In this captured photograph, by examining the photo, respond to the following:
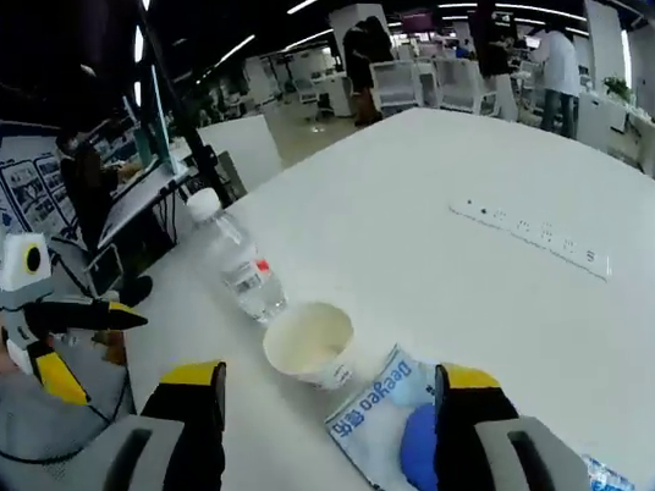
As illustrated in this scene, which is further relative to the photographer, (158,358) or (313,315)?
(158,358)

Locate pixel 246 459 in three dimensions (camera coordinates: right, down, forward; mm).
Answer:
(-81, 212, 180)

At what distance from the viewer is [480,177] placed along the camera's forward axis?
0.428 metres

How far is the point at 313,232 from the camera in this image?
0.431 meters

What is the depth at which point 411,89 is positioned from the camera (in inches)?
88.98

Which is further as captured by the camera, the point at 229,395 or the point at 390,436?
the point at 229,395

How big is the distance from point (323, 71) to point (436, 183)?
5.056 m

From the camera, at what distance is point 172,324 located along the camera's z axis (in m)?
0.352

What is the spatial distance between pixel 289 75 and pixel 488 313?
5.918 meters

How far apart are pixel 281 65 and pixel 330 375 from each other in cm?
603.9

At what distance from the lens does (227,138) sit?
1.819 metres

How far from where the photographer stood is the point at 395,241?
364mm

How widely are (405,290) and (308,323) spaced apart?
13.2cm

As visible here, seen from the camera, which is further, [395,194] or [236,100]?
[236,100]

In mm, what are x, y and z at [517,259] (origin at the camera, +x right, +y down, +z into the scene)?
(251, 16, 273)

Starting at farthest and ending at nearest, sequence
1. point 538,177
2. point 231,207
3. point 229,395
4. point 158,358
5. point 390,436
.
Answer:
point 231,207, point 538,177, point 158,358, point 229,395, point 390,436

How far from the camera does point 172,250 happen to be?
0.538 metres

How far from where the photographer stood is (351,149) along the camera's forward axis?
679mm

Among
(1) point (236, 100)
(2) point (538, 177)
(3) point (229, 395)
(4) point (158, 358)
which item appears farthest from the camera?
(1) point (236, 100)

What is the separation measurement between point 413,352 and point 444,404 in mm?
170

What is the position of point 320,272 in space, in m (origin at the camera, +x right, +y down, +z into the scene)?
(-0.009, 0.038, 0.356)

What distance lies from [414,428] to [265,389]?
0.522 feet

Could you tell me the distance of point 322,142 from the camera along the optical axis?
313.9 cm
